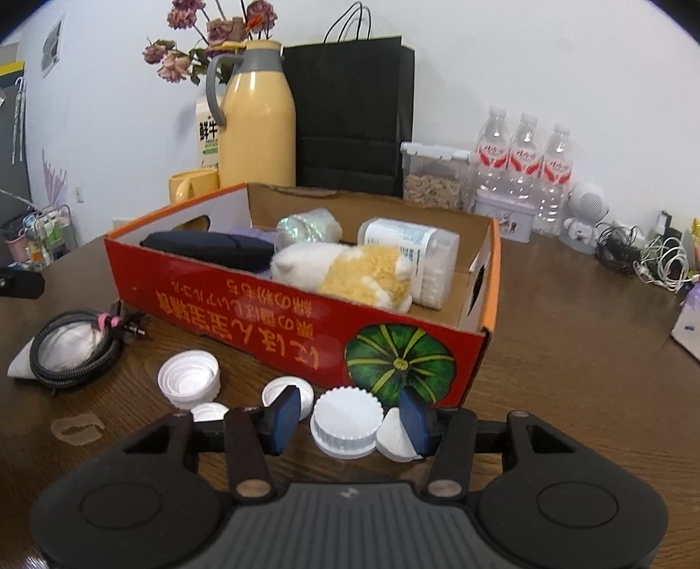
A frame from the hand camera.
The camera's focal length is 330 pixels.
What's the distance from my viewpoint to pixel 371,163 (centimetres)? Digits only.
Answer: 52.7
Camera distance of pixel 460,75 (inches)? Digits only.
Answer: 18.5
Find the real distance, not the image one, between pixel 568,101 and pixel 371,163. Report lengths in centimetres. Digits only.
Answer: 41.4
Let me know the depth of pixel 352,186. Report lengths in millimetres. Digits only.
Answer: 561
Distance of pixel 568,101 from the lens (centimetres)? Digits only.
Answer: 40.7
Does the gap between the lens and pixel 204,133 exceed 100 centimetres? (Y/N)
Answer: N
